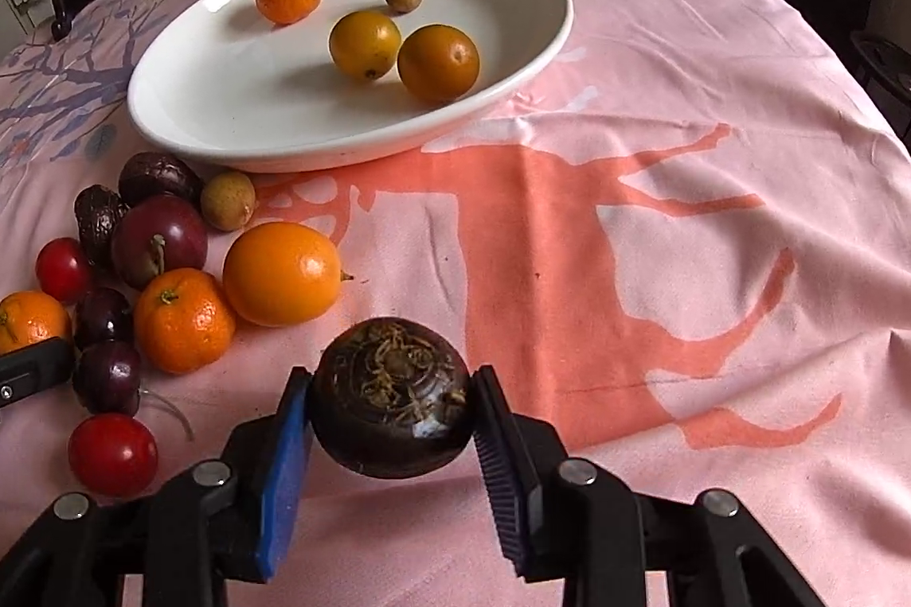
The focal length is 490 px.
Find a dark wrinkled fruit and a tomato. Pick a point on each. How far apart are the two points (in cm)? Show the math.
Dark wrinkled fruit: pixel (392, 385), depth: about 10.7 cm
Tomato: pixel (113, 453), depth: about 12.5 cm
Gap across the image: about 9.2 cm
Depth gap = 12.5 - 10.7 = 1.8 cm
Straight-line distance = sqrt(gap across the image^2 + depth gap^2) = sqrt(9.2^2 + 1.8^2) = 9.4 cm
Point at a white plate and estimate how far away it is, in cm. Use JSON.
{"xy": [236, 91], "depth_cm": 26.0}
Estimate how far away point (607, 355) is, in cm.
14.4
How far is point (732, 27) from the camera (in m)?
0.237
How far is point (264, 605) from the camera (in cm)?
10.6
